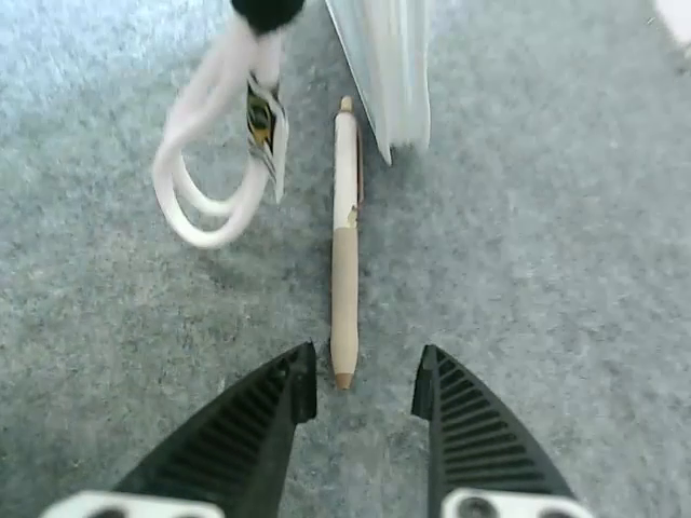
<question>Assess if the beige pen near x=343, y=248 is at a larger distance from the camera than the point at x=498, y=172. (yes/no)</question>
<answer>No</answer>
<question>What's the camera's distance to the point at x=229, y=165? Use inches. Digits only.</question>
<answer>8.4</answer>
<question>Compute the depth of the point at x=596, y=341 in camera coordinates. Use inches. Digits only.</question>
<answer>9.6</answer>
